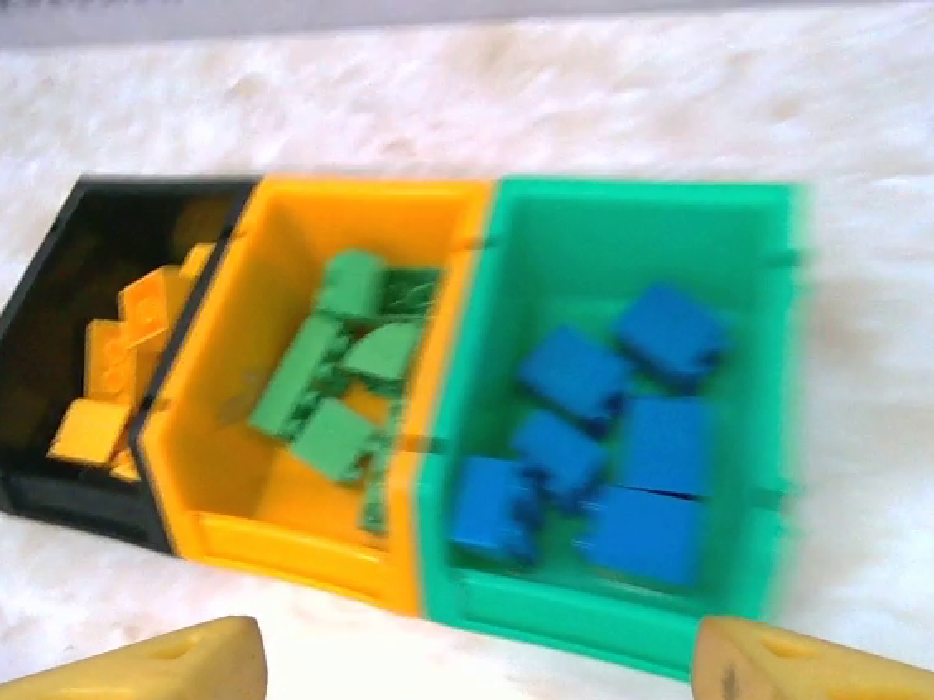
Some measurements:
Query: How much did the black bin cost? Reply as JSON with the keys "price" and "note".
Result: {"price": null, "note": "The photo doesn't show what the black bin cost, so I can't tell."}
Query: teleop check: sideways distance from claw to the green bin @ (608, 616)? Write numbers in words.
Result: Right: forty-seven millimetres.
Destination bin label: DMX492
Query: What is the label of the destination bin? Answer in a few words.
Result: DMX492
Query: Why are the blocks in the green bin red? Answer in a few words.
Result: They aren't red; they're blue.
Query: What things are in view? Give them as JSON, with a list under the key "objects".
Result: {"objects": ["black bin", "orange bin", "green bin", "orange blocks", "green blocks", "blue blocks", "yellow gripper fingers", "white fluffy surface"]}
